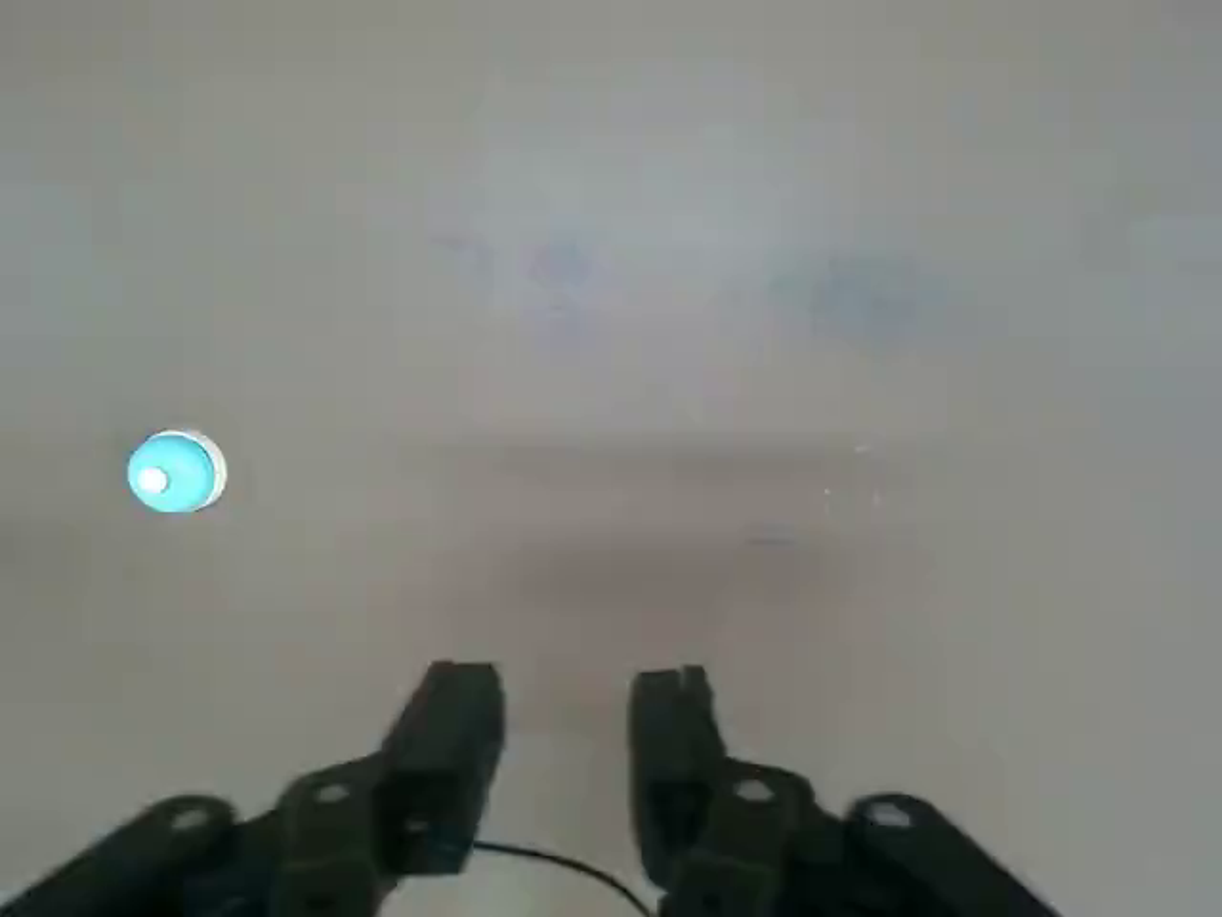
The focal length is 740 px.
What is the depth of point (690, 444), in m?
0.56
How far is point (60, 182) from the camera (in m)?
0.53
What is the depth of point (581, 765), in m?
0.61
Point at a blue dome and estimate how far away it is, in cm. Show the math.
Pixel: (172, 472)
Opposite edges: (172, 432), (172, 512)
Size in pixels = 512 - 432 = 80 px
Physical size ≈ 6.0 cm
Distance = focal length * physical size / size in pixels = 740 * 6.0 / 80 = 55.5 cm
